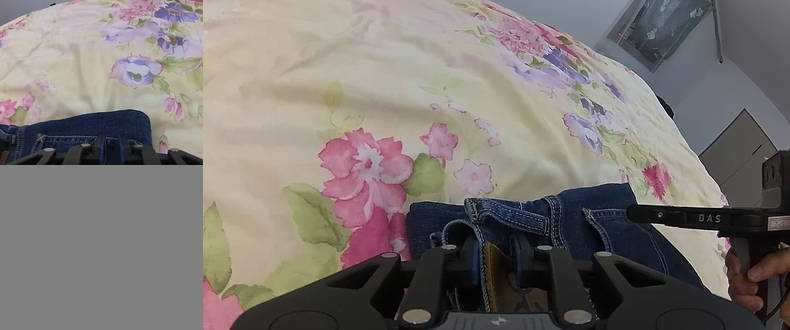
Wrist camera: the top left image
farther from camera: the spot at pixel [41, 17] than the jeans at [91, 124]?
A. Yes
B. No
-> A. Yes
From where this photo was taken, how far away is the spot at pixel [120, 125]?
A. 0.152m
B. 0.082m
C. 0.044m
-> A. 0.152m
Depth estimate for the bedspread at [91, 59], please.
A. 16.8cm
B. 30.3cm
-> B. 30.3cm
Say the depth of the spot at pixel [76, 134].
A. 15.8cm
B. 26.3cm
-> A. 15.8cm
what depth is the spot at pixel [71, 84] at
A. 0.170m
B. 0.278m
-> B. 0.278m
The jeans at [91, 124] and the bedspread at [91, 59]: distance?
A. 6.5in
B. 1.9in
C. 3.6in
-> A. 6.5in
